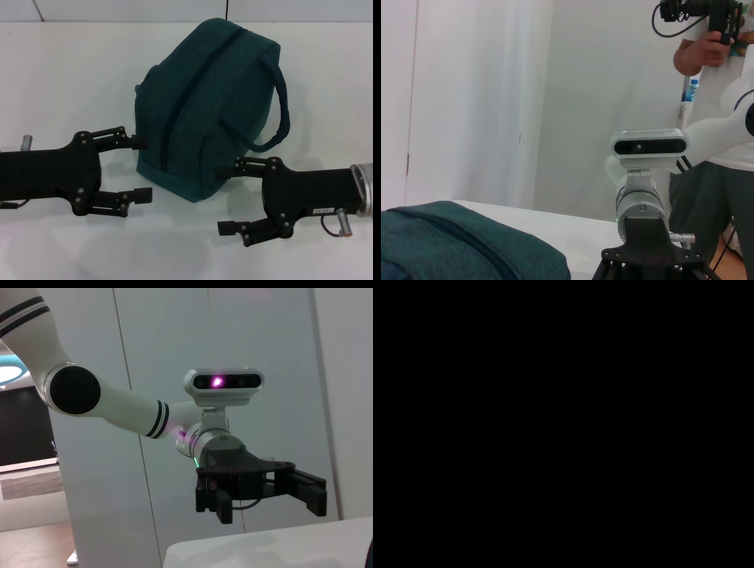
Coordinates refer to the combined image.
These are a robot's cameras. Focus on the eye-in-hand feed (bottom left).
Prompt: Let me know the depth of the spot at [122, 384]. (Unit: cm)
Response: 151.7

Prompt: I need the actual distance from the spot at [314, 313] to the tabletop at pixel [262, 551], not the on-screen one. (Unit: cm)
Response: 105.0

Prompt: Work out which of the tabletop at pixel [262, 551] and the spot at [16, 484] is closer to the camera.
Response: tabletop at pixel [262, 551]

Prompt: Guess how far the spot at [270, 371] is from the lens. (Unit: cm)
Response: 141.5

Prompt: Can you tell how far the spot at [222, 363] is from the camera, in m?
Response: 1.445

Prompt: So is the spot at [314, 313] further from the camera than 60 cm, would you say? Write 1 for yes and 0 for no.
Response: 1

